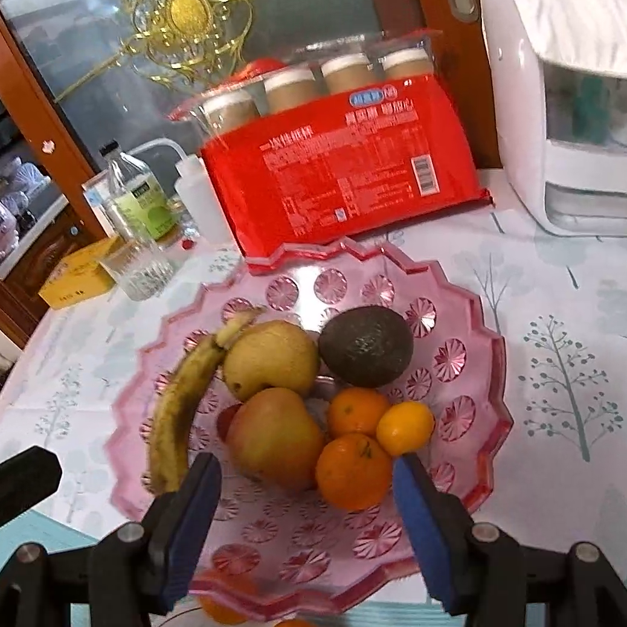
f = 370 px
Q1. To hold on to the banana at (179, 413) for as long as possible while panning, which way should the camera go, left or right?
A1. left

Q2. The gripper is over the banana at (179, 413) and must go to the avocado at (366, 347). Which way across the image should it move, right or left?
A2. right

